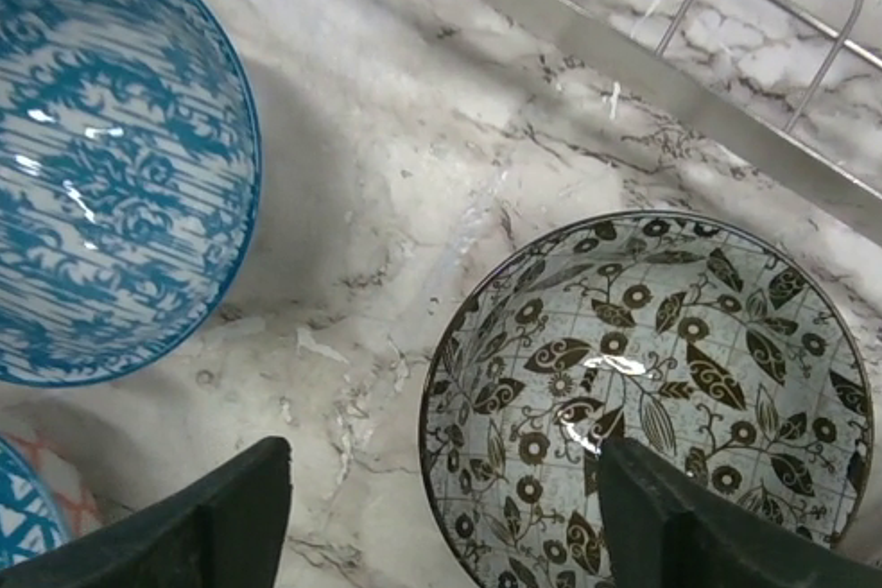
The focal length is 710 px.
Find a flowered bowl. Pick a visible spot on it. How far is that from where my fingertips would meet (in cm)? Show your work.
Where the fingertips would meet: at (444, 450), depth ~ 14.9 cm
Flowered bowl: at (662, 328), depth ~ 22.2 cm
Forward = object depth - fingertip depth = 22.2 - 14.9 = 7.3 cm
Right of the fingertips ~ 6.5 cm
Down from the fingertips ~ -2.9 cm
Total distance = sqrt(forward**2 + right**2 + down**2) = sqrt(7.3**2 + 6.5**2 + (-2.9)**2) = 10.2 cm
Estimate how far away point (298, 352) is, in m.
0.24
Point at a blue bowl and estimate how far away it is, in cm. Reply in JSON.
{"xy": [81, 144], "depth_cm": 22.5}
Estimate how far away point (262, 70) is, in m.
0.23
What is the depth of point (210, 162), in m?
0.22
